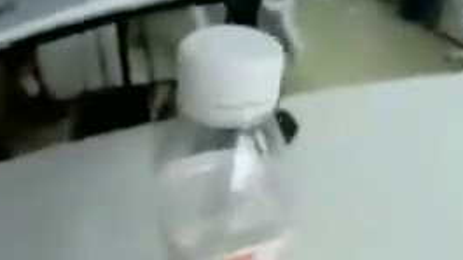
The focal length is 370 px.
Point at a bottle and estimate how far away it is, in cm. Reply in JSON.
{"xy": [221, 152], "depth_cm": 11.3}
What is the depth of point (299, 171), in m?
0.32
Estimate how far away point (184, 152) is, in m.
0.12
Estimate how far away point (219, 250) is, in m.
0.13
